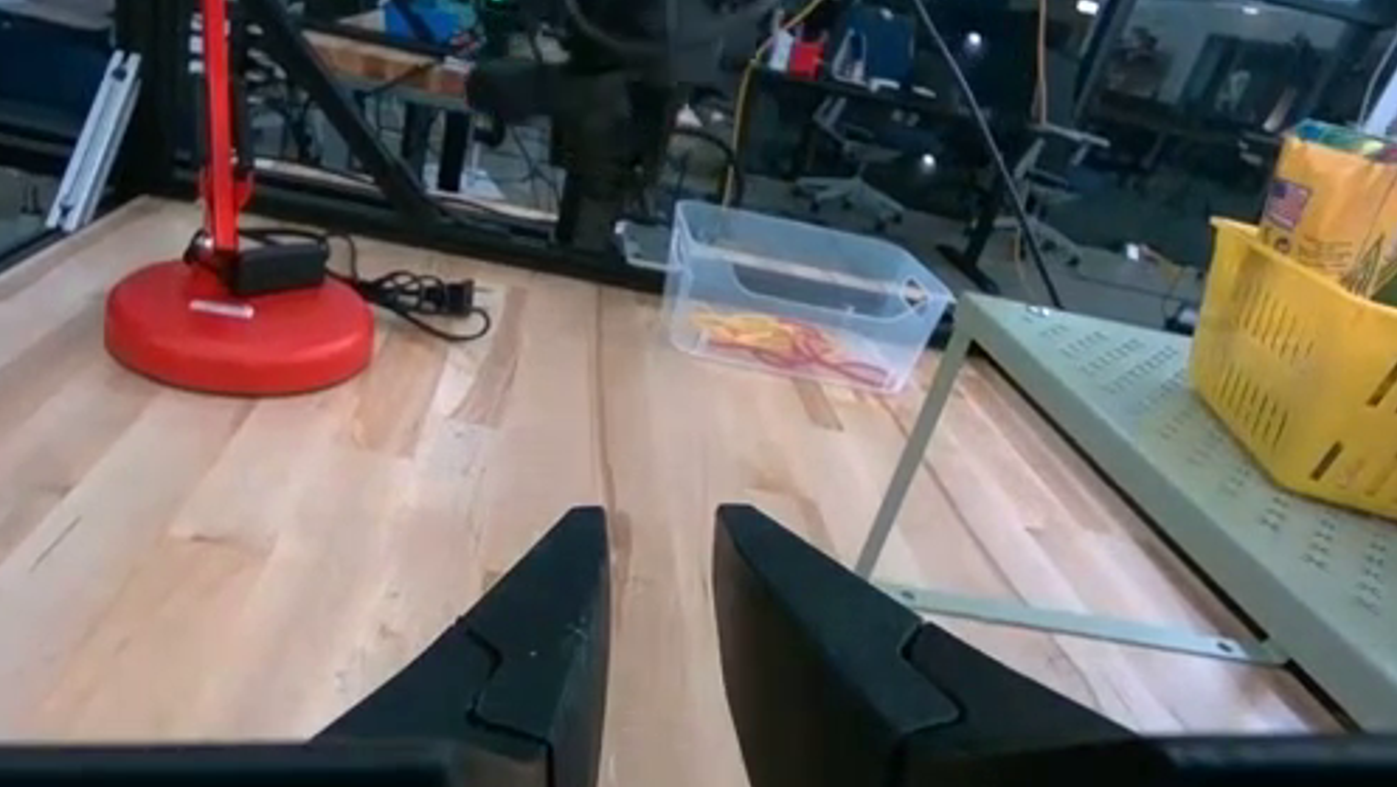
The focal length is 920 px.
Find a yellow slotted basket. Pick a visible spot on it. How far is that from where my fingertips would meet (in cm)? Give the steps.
Where the fingertips would meet: pixel (686, 558), depth ≈ 10.9 cm
Yellow slotted basket: pixel (1350, 383), depth ≈ 24.3 cm
Forward = object depth − fingertip depth = 24.3 − 10.9 = 13.4 cm
Right of the fingertips ≈ 19.1 cm
Down from the fingertips ≈ -2.3 cm
Distance = √(forward² + right² + down²) = √(13.4² + 19.1² + (-2.3)²) = 23.4 cm
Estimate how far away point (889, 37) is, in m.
4.005
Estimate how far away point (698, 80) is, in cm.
54.5
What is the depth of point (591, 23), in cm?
51.3
